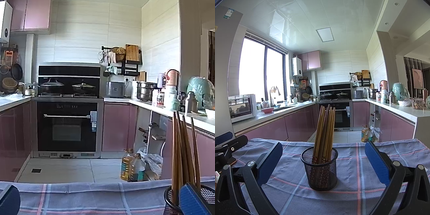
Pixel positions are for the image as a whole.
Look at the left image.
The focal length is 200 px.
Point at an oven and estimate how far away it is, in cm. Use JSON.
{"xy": [68, 127], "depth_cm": 249.8}
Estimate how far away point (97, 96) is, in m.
2.704
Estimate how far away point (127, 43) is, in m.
2.913
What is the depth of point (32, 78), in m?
2.774
